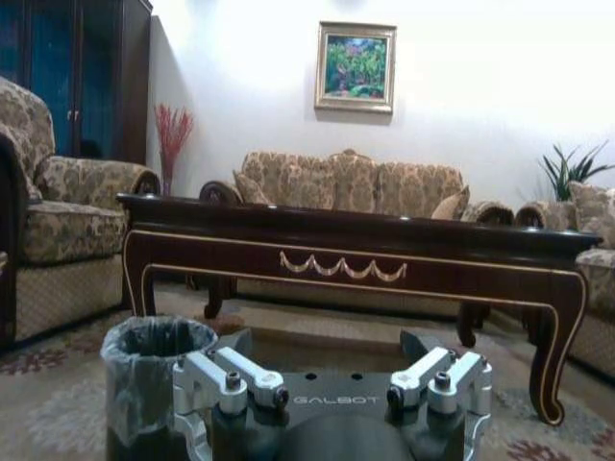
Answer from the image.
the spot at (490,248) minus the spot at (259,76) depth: -84.3 inches
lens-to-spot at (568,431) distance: 40.5 inches
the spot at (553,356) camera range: 40.5 inches
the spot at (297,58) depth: 123.4 inches
